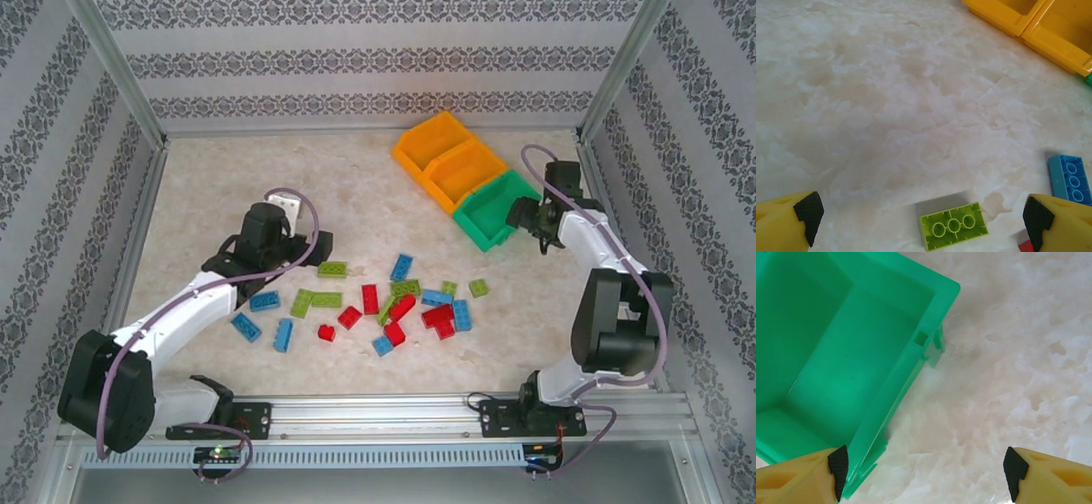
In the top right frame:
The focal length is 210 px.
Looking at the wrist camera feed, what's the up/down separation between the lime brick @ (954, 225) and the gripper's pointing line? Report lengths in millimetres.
108 mm down
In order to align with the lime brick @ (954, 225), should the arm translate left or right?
right
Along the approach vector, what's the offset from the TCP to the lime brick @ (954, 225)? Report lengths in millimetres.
74 mm
